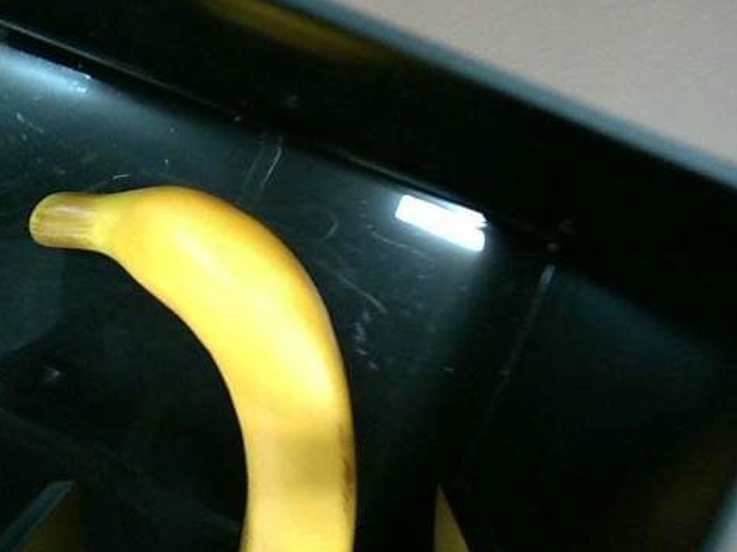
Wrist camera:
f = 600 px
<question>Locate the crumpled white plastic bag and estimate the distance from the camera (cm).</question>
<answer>Not visible.</answer>
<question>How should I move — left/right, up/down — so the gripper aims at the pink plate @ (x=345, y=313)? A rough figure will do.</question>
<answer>No pink plate in view.</answer>
